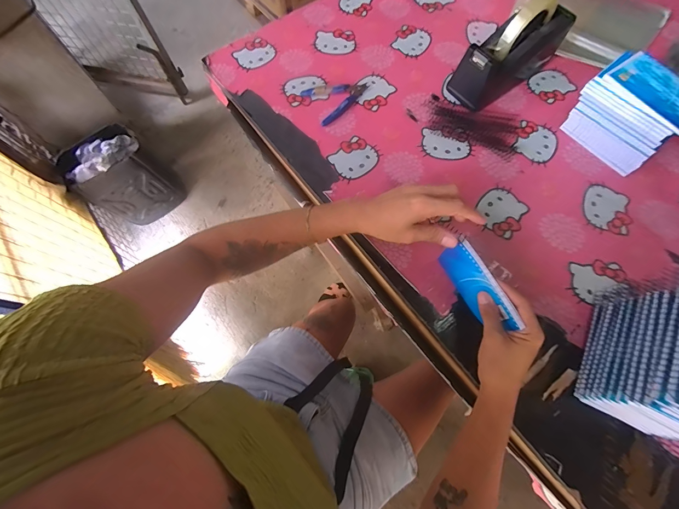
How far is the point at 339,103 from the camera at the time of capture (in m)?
0.596

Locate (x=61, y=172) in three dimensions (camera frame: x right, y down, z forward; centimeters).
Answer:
(-107.9, -32.0, 125.0)

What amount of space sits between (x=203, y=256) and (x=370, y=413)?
399 mm

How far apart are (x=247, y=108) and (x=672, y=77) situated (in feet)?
2.206

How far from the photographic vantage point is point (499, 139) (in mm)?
560

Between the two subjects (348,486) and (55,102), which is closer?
(348,486)

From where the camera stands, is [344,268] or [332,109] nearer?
[332,109]

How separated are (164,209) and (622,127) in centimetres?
159.3

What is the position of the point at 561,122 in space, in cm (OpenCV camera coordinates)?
(39.7, -23.6, 57.5)

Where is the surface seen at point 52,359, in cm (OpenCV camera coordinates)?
(-17.1, 6.2, 19.2)

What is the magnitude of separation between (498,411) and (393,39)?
2.268 feet

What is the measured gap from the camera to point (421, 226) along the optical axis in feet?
1.313

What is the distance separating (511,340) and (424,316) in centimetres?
11.7

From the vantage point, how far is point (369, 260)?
495 mm

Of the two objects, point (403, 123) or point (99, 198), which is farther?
point (99, 198)

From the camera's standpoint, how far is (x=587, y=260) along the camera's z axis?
1.585 feet

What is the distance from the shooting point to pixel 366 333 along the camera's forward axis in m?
1.325

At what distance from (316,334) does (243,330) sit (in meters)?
0.752

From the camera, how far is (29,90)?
1.064 meters

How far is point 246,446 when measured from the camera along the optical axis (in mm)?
261

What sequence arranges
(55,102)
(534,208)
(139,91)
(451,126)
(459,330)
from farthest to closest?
(139,91) > (55,102) > (451,126) > (534,208) > (459,330)

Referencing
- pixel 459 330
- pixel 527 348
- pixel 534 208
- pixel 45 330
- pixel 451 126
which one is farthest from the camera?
pixel 451 126

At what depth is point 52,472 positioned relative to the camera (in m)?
0.165
